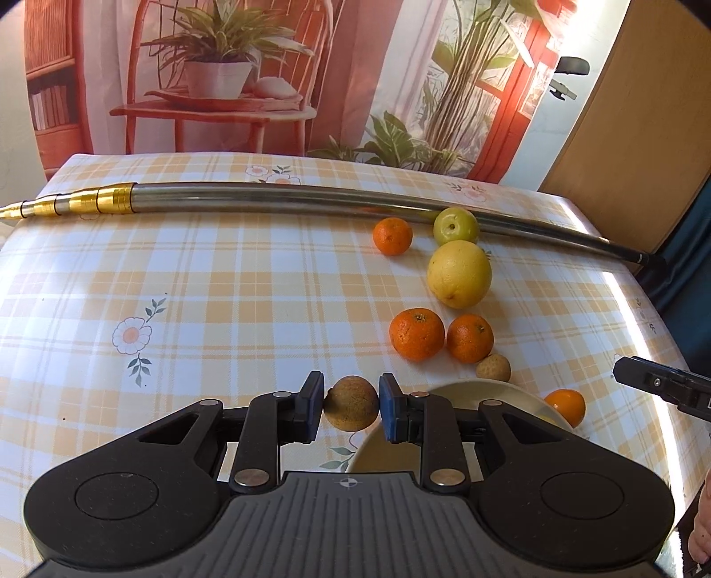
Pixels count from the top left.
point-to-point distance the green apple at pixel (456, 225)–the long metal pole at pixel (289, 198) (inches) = 6.3
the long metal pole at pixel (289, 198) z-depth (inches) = 11.7
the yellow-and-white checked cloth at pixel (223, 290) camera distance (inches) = 9.5
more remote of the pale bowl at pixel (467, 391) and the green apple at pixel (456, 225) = green apple
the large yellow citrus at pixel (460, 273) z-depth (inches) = 9.7
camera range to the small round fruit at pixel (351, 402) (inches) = 5.1
